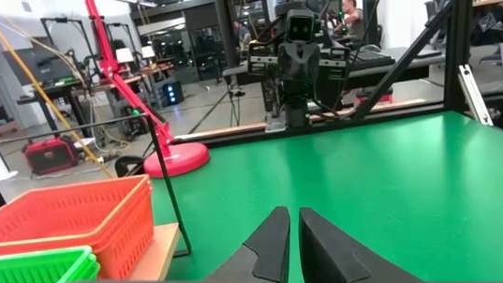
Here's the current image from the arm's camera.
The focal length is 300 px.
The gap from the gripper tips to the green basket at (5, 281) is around 24.4 cm.
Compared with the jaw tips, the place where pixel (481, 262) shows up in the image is lower.
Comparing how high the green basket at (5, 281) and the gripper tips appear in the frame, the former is lower.
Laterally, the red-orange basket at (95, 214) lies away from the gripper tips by 20.1 cm to the left.
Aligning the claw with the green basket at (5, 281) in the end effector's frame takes 20.5 cm to the left and 10.0 cm down.
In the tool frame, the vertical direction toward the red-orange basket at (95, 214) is down.
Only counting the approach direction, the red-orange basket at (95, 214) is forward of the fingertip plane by 20.7 cm.
